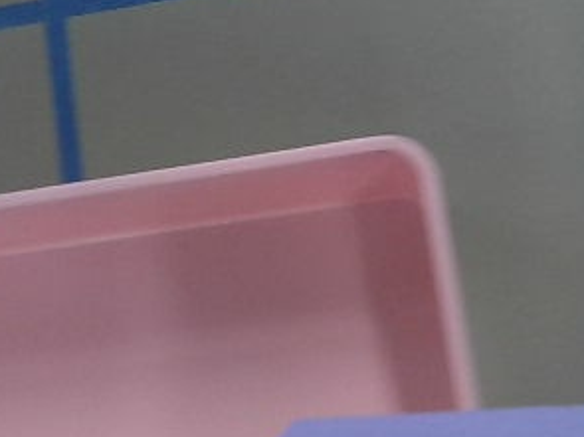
Operator: Where along the depth axis is the surface at 64,91, counting from the camera, in metres?
Robot: 0.401 m.
Operator: Where along the depth axis is the surface at 315,428, counting from the camera, in metres?
Robot: 0.165 m.
Operator: Where along the depth axis is the surface at 268,22, counting from the camera, in metres?
Robot: 0.383 m.
